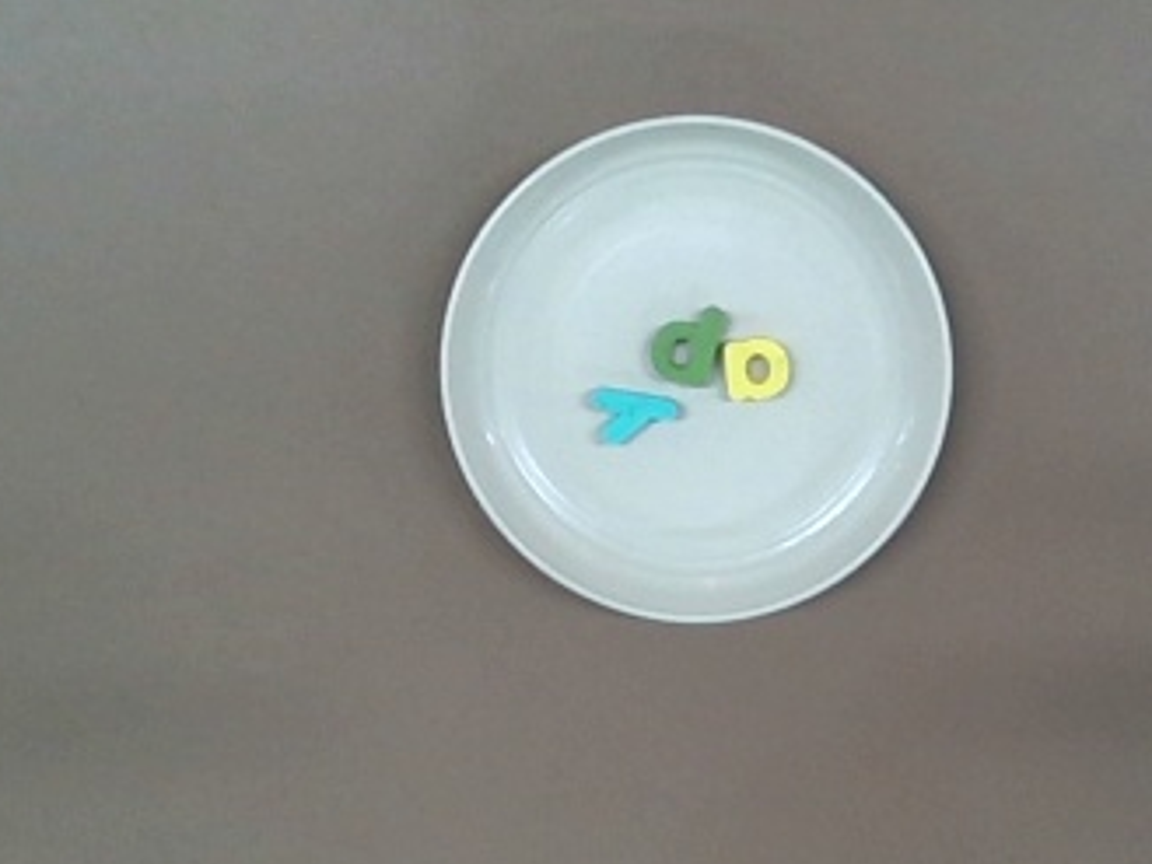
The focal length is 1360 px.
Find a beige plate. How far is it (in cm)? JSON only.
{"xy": [540, 477], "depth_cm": 55.2}
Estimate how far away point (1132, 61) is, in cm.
51.9
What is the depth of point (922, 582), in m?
0.573
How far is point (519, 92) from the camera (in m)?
0.522
